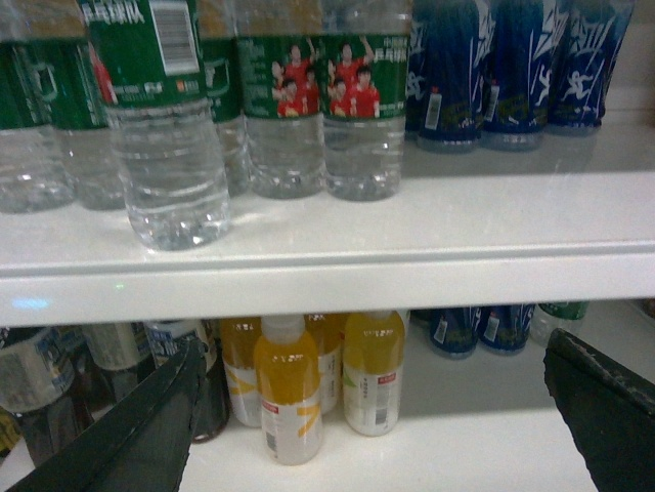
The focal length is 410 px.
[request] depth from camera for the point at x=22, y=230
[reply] Approx. 0.28 m
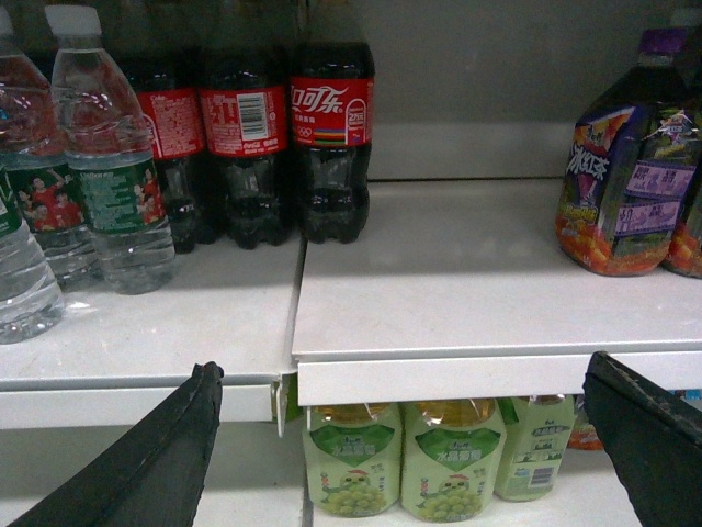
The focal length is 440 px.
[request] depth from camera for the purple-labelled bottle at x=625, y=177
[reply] Approx. 0.34 m
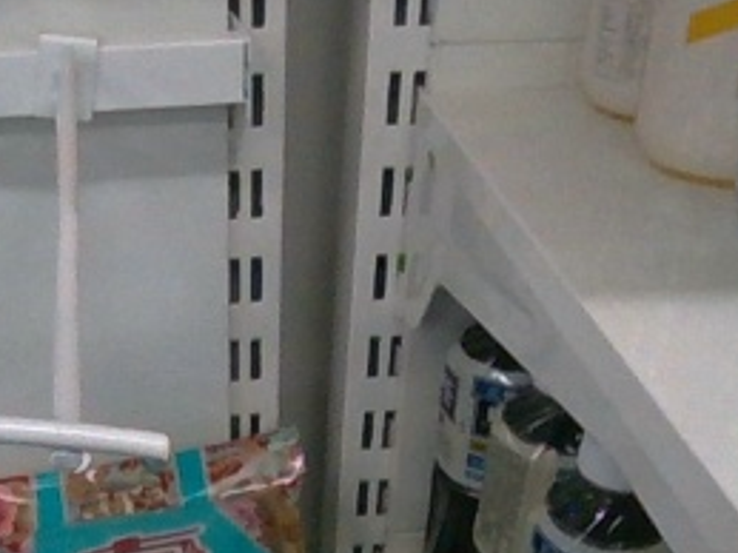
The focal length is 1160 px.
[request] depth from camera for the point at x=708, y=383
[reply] Approx. 0.34 m
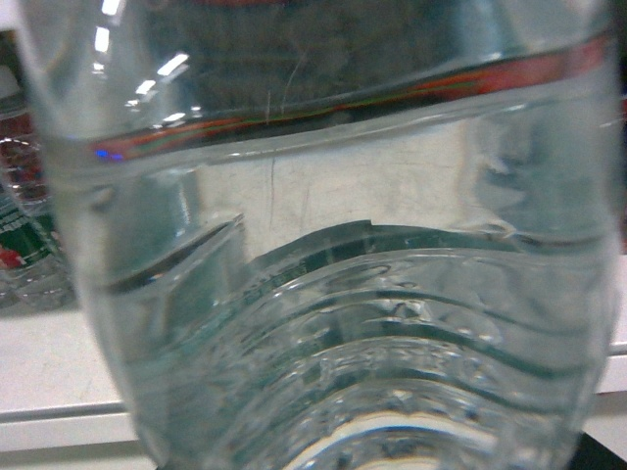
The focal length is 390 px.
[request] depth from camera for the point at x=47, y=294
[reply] Approx. 0.40 m
